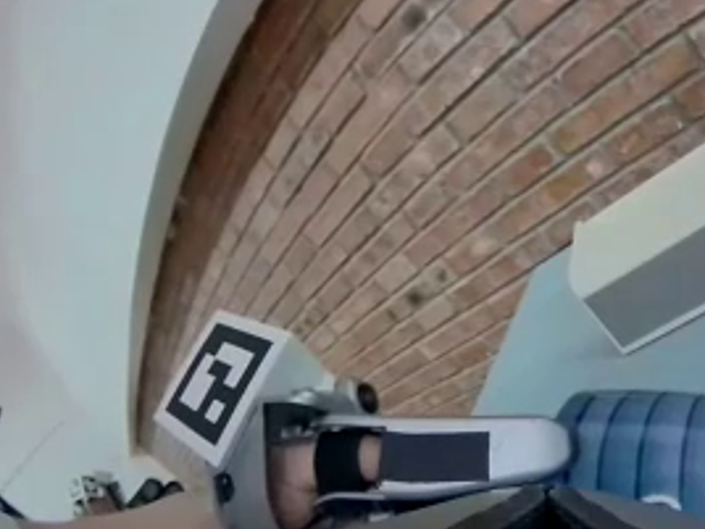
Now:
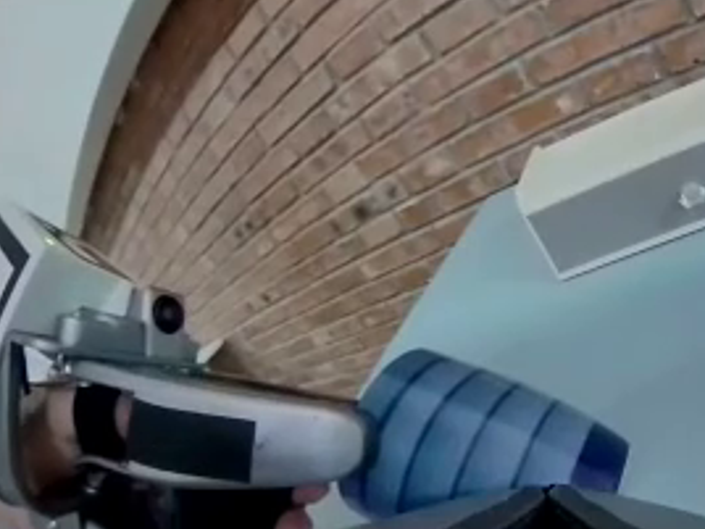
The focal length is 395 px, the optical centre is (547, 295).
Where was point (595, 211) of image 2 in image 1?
[651, 285]
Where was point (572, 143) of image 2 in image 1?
[614, 214]
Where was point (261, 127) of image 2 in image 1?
[309, 230]
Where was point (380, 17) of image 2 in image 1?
[405, 113]
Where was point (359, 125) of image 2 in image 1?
[401, 217]
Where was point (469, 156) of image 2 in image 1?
[511, 232]
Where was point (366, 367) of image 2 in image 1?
hidden
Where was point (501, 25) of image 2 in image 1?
[521, 103]
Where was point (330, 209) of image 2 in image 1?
[384, 298]
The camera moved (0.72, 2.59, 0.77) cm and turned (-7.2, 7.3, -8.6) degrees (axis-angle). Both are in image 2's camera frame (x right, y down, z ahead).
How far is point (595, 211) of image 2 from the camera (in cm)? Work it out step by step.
Same point in image 1: (651, 285)
Lens distortion: small
Without the rotation = (651, 285) rotated by (7.2, -7.3, 8.6) degrees = (603, 248)
Disparity in y = 248 − 211 = 37 px
Pixels from centre = 248 − 295 = -47 px
Depth = (focal length × move down − pixels from centre × move ahead) ÷ disparity = (395 × 2.59 − (-47) × 0.77) ÷ 37 = (1023.05 − (-36.19)) ÷ 37 = 1059.24 ÷ 37 = 28.6 cm
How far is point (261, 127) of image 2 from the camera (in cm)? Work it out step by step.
Same point in image 1: (309, 230)
Lens distortion: too large to triangulate
Depth by eye ≈ 65.5 cm
